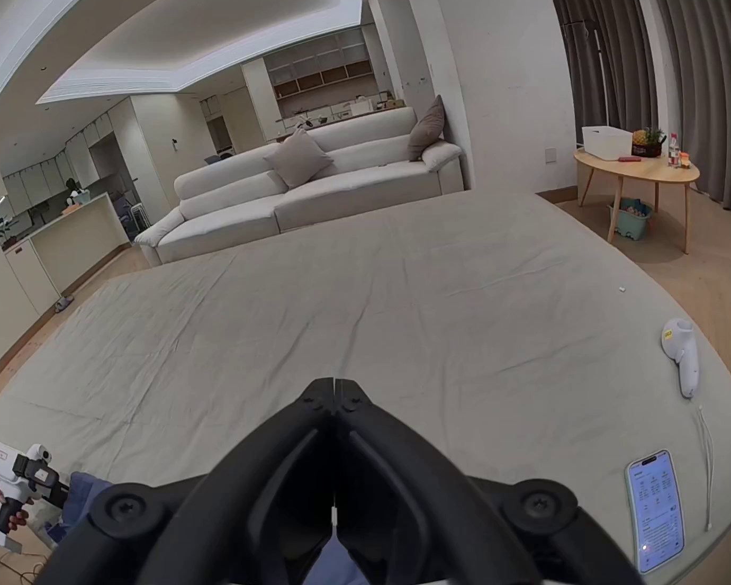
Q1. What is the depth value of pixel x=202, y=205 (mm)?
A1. It's about 2413mm away.

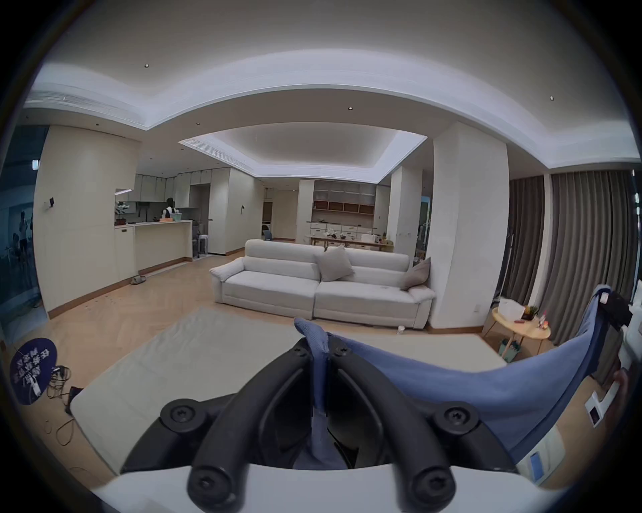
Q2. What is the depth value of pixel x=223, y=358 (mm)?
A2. It's about 723mm away.

